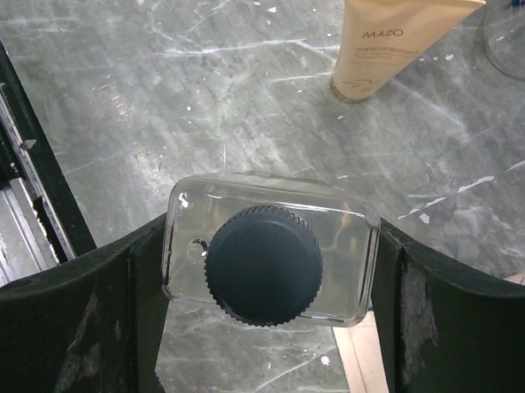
### In the left-right direction, how far is the tan tube near (x=387, y=29) from the fingers?
(1) left 4.8 centimetres
(2) right 4.8 centimetres
(2) right 4.8 centimetres

### Straight-line distance, gripper fingertips to the black cap near (x=263, y=260)?
(1) 2.7 centimetres
(2) 9.4 centimetres
(3) 4.1 centimetres
(4) 6.2 centimetres
(4) 6.2 centimetres

### Would the hand remain short of the tan tube near (x=387, y=29) following a 20 centimetres forward move along its axis?
(1) No
(2) Yes
(1) No

